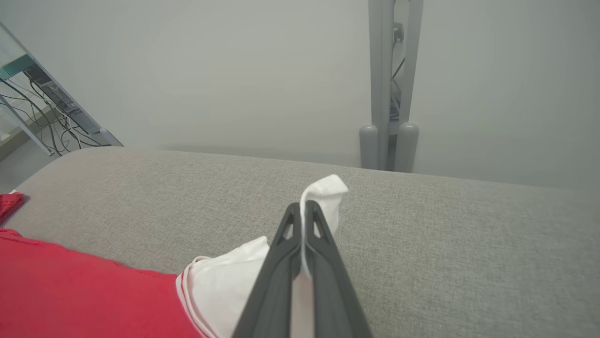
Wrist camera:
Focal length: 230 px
In this image, the depth of the point at 87,221 is roughly twelve inches.
In this image, the depth of the point at 39,226 is roughly thirteen inches.
In this image, the depth of the point at 64,228 is roughly twelve inches.
In this image, the depth of the point at 71,223 is roughly twelve inches.
